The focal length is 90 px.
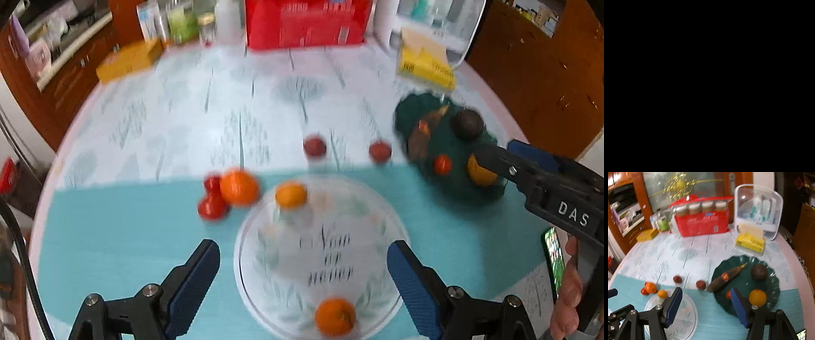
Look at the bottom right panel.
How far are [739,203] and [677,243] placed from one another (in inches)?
15.59

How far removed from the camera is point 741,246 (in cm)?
41.3

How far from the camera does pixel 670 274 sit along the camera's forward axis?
34.6cm

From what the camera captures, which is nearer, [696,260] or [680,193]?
[696,260]

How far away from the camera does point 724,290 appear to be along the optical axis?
0.897 ft

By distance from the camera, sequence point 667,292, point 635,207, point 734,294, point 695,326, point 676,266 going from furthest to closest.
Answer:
point 635,207, point 676,266, point 667,292, point 695,326, point 734,294

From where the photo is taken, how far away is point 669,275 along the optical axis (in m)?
0.344

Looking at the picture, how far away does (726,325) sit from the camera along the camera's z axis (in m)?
0.203

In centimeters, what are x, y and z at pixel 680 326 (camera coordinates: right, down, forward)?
(-8.8, 20.2, 20.2)

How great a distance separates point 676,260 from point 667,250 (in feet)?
0.354

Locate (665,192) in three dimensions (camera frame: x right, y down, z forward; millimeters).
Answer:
(-335, -492, 519)

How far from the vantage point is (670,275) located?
1.123 feet

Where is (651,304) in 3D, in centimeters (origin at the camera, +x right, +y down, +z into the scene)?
(-21.5, 16.9, 24.9)

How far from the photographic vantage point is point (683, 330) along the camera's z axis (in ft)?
0.629

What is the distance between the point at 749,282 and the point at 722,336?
0.192 meters

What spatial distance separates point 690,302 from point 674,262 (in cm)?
20.6

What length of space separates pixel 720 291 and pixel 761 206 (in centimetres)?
48.8

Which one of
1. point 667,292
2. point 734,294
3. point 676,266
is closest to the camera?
point 734,294

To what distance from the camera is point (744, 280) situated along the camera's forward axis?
297 millimetres

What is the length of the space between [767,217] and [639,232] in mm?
1804

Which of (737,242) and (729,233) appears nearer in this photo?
(737,242)

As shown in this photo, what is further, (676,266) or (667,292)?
(676,266)

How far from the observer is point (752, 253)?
39.7 centimetres
